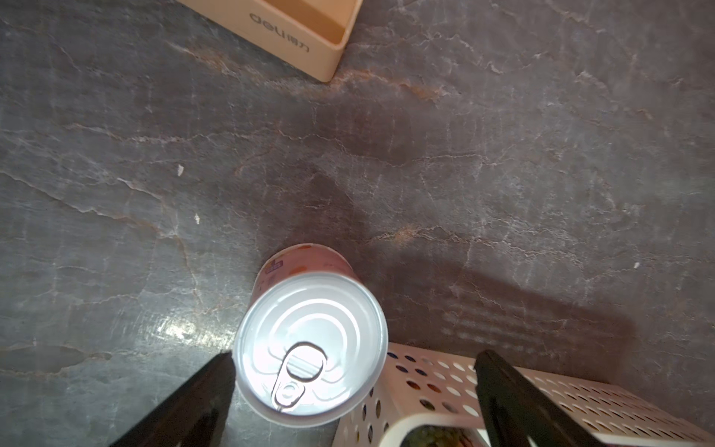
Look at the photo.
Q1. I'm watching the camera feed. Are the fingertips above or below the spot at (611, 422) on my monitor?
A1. above

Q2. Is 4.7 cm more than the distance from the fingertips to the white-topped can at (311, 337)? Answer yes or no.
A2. yes

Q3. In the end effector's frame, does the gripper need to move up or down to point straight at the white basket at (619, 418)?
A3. down

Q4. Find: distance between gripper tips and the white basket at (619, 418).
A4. 23.9 cm

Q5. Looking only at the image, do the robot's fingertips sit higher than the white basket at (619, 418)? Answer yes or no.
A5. yes

